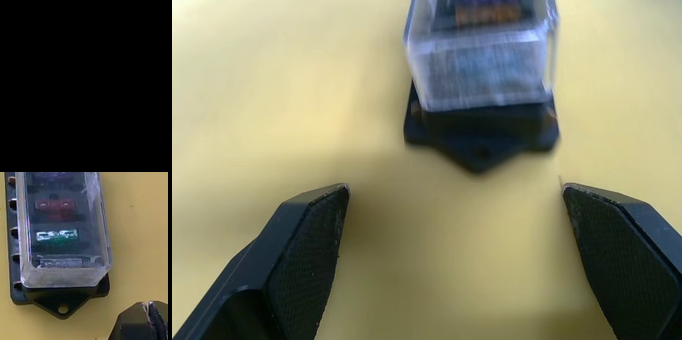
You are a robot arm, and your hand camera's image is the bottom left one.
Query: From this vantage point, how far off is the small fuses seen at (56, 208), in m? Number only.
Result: 0.167
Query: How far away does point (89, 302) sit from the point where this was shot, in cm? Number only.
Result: 18.0
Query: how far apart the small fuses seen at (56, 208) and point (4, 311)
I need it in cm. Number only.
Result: 6.1
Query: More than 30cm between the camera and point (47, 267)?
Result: no
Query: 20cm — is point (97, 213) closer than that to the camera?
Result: yes
